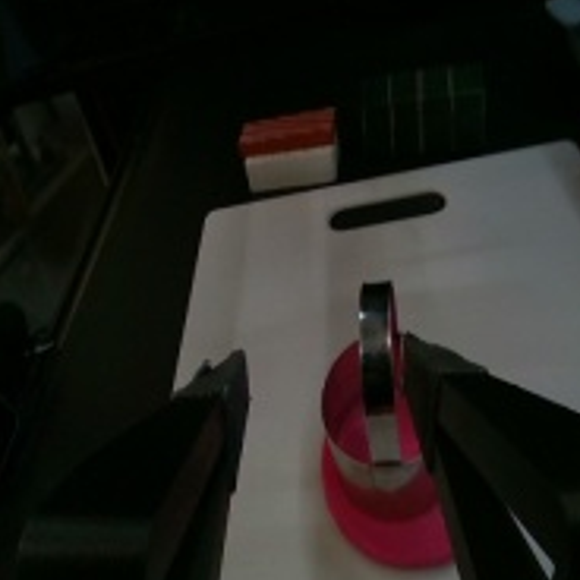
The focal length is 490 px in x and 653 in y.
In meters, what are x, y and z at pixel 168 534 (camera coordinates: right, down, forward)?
(-0.019, 0.029, 0.077)

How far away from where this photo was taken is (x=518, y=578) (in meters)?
0.10

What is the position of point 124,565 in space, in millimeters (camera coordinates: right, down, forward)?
(-24, 30, 70)

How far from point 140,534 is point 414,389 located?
8.4 centimetres

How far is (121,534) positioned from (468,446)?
0.07m

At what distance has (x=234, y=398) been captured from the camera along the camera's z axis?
12.6 centimetres

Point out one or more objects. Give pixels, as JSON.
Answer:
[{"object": "cutter", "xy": [373, 417]}]

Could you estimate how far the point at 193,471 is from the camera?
0.09 meters

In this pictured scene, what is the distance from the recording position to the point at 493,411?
0.10 m

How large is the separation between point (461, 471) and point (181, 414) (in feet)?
0.22

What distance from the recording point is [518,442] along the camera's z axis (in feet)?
0.28

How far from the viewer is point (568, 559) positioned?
0.07 m

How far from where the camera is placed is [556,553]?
2.82 inches

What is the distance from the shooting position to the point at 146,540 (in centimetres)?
7.1
